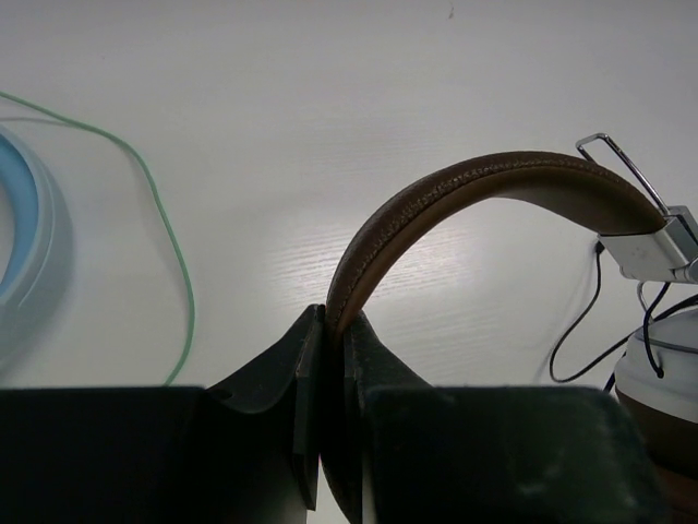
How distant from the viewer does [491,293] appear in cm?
36.1

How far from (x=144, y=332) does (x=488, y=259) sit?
11.04 inches

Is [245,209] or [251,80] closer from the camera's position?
[245,209]

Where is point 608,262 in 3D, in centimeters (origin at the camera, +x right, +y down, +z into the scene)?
(23.6, -0.5, 39.1)

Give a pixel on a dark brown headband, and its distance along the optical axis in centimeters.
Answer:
[480, 180], 12.5 centimeters

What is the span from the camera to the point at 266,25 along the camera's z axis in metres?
0.411

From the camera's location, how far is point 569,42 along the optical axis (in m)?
0.478

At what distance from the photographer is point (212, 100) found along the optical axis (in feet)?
1.227

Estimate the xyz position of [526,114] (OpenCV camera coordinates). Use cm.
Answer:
(17.8, -15.7, 43.3)

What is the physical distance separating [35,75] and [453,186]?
1.297 ft

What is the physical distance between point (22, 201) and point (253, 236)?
15.2 centimetres

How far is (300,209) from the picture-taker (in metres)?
0.355

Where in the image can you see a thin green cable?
(164,218)

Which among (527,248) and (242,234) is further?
(527,248)

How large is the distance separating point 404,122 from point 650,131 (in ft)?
0.911

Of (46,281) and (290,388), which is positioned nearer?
(290,388)

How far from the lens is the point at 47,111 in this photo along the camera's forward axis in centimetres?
34.1

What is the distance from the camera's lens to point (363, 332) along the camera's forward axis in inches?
4.50

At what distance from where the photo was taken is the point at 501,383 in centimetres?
33.6
